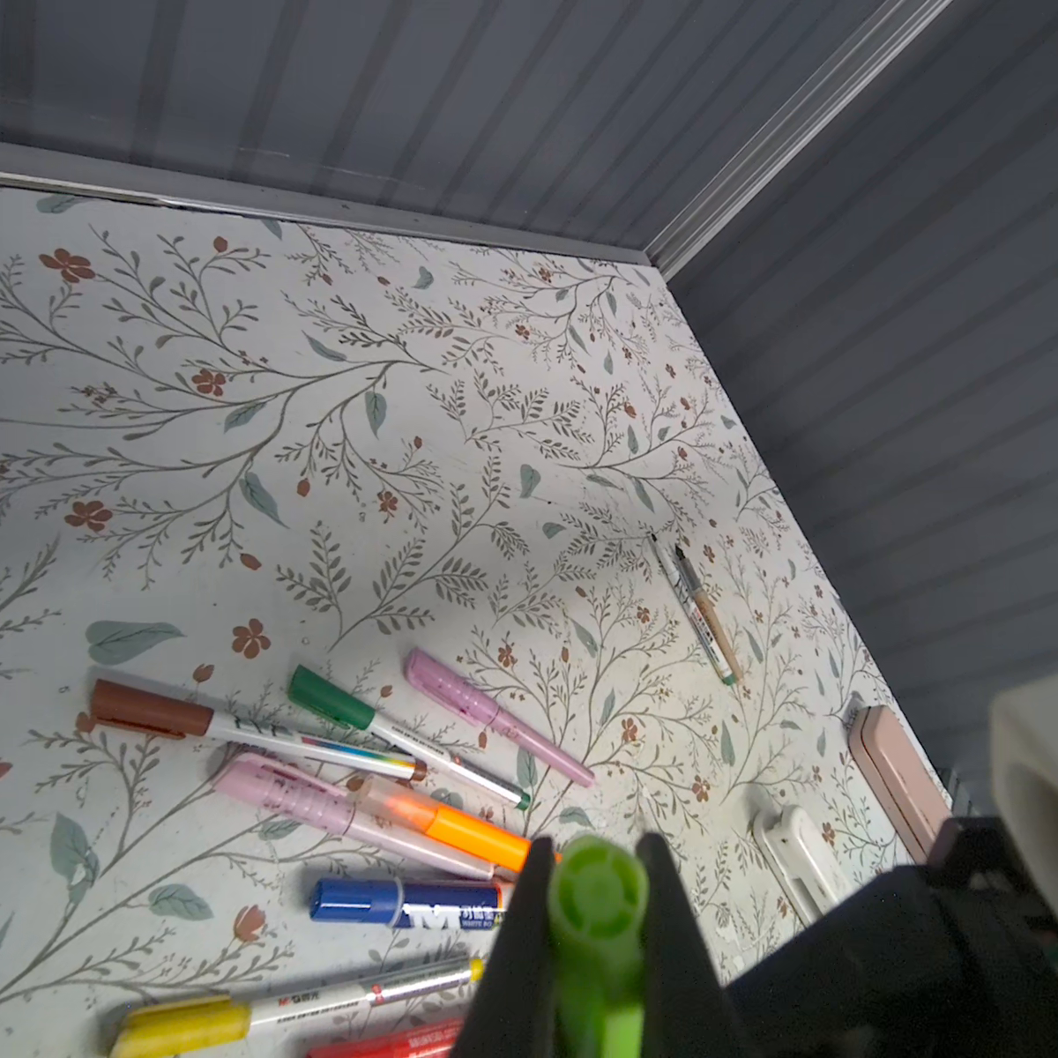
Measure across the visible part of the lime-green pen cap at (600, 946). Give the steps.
Physical size ≈ 1.1 cm
Edge pixels: (553, 946), (643, 946)
Size in the image = 643 - 553 = 90 px
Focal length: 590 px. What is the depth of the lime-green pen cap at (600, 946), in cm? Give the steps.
Depth = focal length · physical size / size in the image = 590 · 1.1 / 90 = 7.2 cm
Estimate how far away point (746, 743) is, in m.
0.492
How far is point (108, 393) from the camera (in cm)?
28.0
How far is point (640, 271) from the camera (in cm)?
71.8
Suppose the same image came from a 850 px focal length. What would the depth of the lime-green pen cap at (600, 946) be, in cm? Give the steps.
Depth = focal length · physical size / size in the image = 850 · 1.1 / 90 = 10.4 cm
